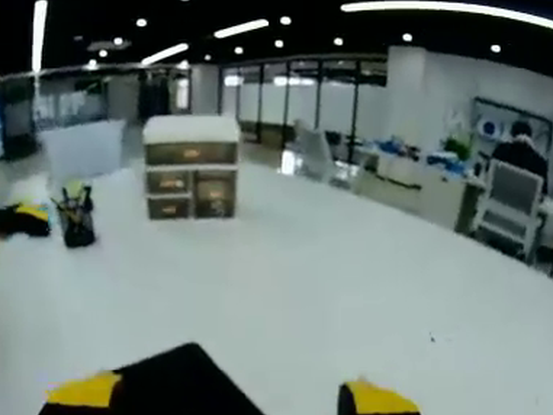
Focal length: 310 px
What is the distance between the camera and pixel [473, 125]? 421.1 centimeters
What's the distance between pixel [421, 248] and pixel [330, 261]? 29.4 centimeters
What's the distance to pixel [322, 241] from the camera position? 72.6 centimeters
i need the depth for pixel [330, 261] 63.2 centimeters
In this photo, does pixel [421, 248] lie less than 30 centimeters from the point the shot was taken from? no
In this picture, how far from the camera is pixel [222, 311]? 44.6 centimeters
